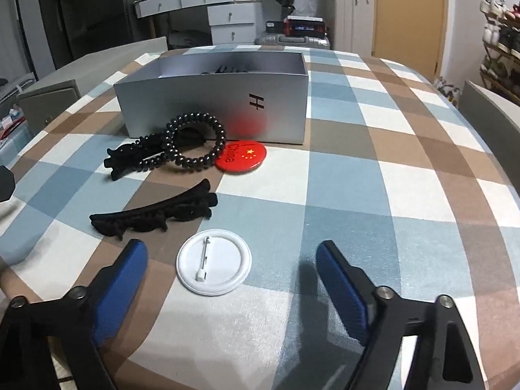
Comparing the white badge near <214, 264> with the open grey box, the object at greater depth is the open grey box.
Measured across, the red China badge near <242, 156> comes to 4 centimeters.
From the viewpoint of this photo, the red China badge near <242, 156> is 19 centimeters away.
